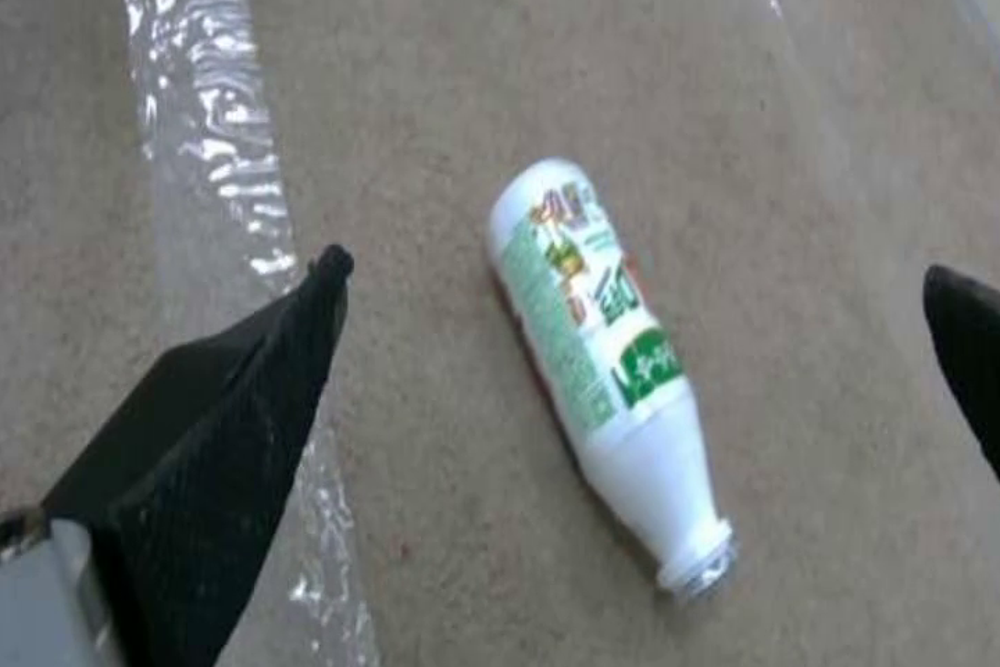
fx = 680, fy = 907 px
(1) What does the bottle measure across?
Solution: about 52 millimetres
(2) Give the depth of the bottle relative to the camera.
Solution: about 268 millimetres
